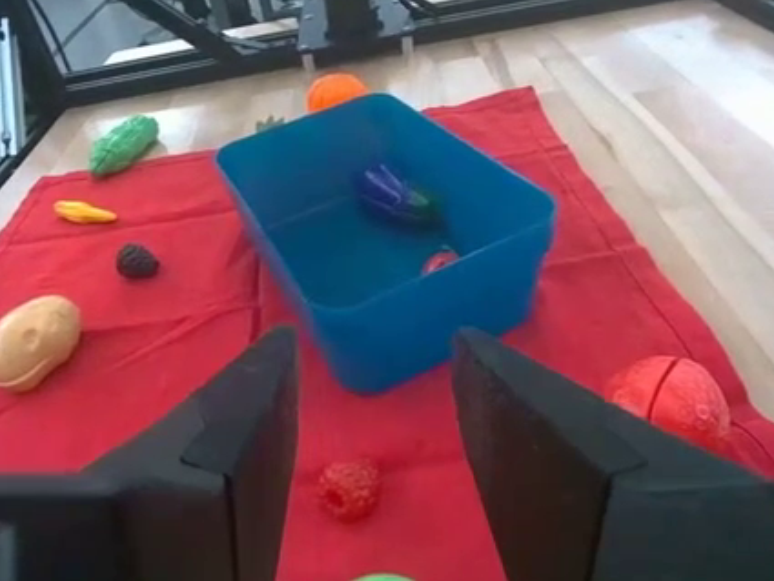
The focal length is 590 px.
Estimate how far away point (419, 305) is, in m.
0.256
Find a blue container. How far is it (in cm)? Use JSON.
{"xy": [387, 312], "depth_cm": 25.2}
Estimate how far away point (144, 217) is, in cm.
46.5
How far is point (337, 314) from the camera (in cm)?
24.8
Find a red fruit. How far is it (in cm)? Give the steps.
Position in the image: (350, 479)
Opposite edges: (319, 490), (379, 490)
Apparent size = 379 − 319 = 60 px
Actual size ≈ 2.5 cm
Distance from the camera = focal length × actual size ÷ apparent size = 590 × 2.5 ÷ 60 = 24.6 cm
